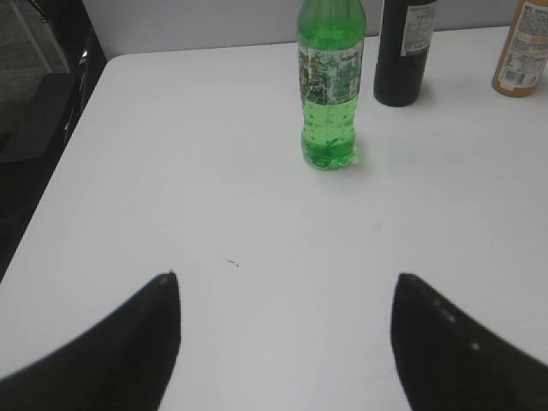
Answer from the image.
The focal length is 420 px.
gripper has to go right for the wine bottle at (408, 19)?
Yes
gripper has to go right for the translucent green plastic bottle at (331, 25)?
Yes
How far in front of the end effector tip, along its axis, is the translucent green plastic bottle at (331, 25)?
Approximately 11 inches
please estimate depth for the wine bottle at (408, 19)
Approximately 18 inches
How far above or below the gripper's pointing line is the wine bottle at (408, 19) in the wrist camera image?
4 inches up
